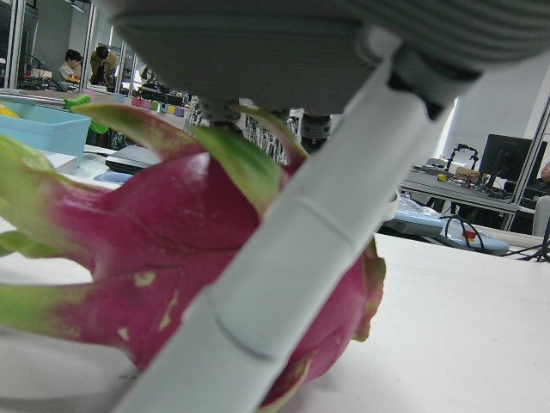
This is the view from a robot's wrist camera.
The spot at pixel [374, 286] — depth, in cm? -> I'd estimate 14.5 cm.
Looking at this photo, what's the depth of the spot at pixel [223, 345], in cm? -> Maybe 6.5 cm.
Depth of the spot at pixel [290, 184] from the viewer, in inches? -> Close to 2.8 in.
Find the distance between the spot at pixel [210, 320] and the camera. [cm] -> Roughly 6.7 cm from the viewpoint.
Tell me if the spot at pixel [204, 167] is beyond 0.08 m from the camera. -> Yes.
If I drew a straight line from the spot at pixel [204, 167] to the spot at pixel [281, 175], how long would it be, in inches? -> Roughly 1.0 in.
